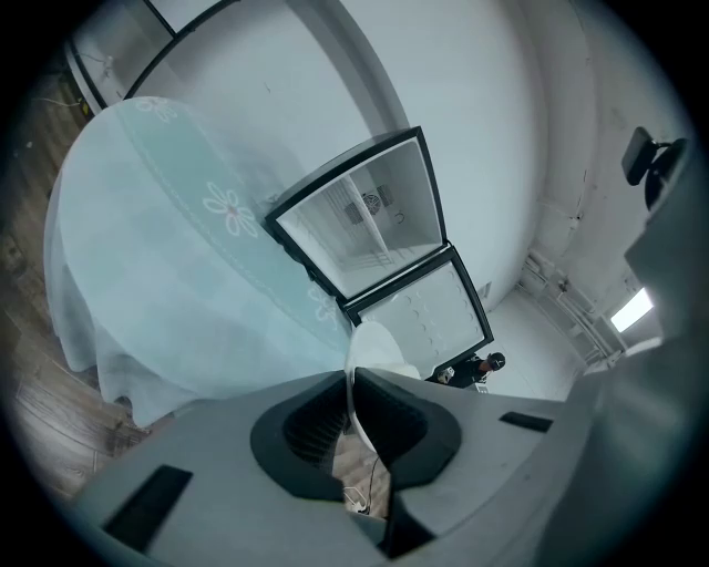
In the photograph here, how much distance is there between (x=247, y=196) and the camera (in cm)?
38.6

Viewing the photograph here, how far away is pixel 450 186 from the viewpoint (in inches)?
33.06

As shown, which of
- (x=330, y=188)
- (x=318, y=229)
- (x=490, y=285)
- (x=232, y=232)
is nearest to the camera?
(x=232, y=232)

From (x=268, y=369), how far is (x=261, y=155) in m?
0.638

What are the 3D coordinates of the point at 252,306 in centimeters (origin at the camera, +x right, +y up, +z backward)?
(-16.3, -3.5, -24.2)

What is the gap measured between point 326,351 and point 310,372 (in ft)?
0.289

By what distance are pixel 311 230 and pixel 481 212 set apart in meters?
1.216

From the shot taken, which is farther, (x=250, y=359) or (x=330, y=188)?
(x=330, y=188)

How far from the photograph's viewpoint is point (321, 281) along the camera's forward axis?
21.31 inches

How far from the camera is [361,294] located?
607 millimetres

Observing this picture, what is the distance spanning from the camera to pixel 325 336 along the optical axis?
40.3cm

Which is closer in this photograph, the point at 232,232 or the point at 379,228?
the point at 232,232

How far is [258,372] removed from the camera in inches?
7.35

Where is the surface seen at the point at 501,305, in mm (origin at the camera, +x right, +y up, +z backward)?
(2520, -362, -2316)

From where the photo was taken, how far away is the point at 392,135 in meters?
0.310

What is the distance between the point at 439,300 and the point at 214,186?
0.709 m

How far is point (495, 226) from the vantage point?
44.54 inches

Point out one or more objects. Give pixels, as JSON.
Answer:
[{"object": "plate", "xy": [371, 344]}]
